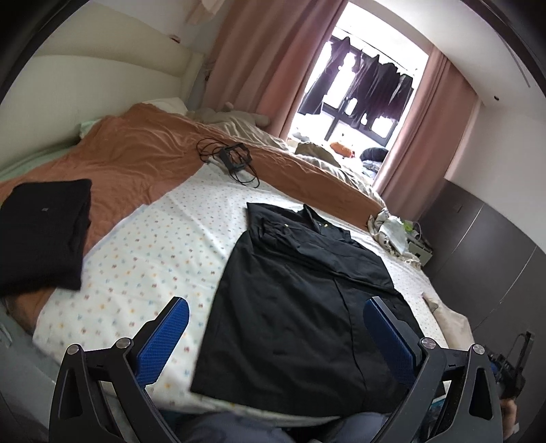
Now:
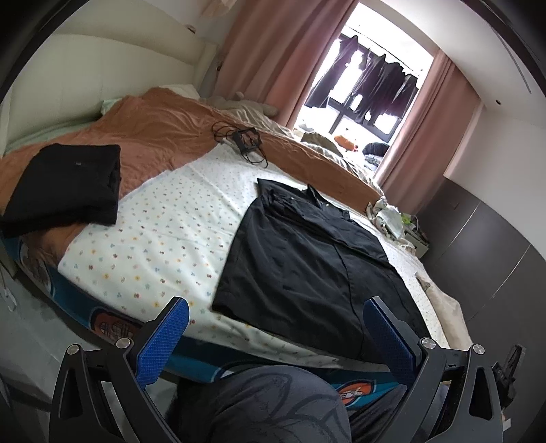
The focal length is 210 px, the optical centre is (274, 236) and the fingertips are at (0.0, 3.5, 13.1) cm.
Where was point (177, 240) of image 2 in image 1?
[149, 303]
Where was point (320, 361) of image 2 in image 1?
[316, 421]
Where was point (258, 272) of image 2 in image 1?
[243, 339]
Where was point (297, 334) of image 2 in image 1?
[290, 407]
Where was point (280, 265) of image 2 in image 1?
[270, 323]
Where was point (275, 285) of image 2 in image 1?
[263, 354]
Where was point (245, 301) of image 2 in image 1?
[229, 380]
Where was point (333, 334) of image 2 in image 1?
[333, 399]
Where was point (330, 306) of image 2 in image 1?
[330, 368]
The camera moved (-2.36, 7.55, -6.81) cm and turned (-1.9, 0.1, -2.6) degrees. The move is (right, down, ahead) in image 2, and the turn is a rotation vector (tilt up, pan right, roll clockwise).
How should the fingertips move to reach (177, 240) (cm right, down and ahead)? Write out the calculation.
In image 1: (149, 303)
Lens distortion: too large to triangulate
Estimated depth ≈ 32.7 cm
Right of the camera ≈ -16.4 cm
Down from the camera ≈ 0.5 cm
Offset = (right, down, depth) − fingertips = (-16.4, 0.5, 32.7) − (0.0, 3.5, 13.1) = (-16.4, -3.0, 19.6) cm
Would the fingertips close on that exact spot? no
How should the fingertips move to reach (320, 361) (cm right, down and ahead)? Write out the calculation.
In image 1: (316, 421)
Lens distortion: too large to triangulate
Estimated depth ≈ 29.1 cm
Right of the camera ≈ 7.4 cm
Down from the camera ≈ 20.1 cm
Offset = (right, down, depth) − fingertips = (7.4, 20.1, 29.1) − (0.0, 3.5, 13.1) = (7.4, 16.6, 16.0) cm
Would the fingertips close on that exact spot? no
